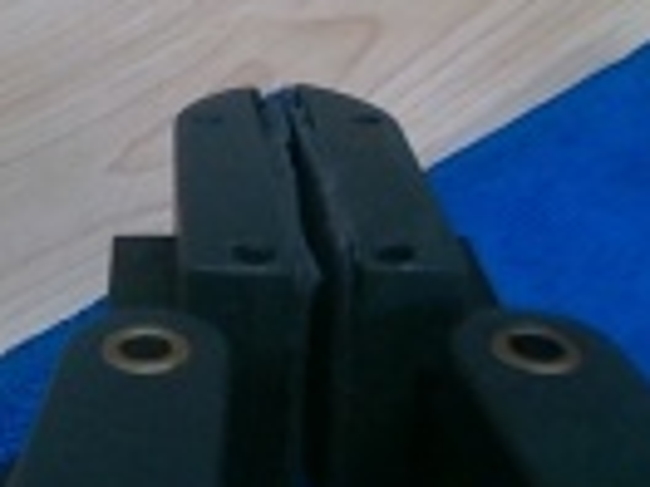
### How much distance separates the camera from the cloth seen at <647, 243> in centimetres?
20.1 cm

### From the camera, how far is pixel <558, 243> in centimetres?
19.7 cm

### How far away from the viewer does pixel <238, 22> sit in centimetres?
20.0 cm

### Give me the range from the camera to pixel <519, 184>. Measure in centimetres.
20.0 cm

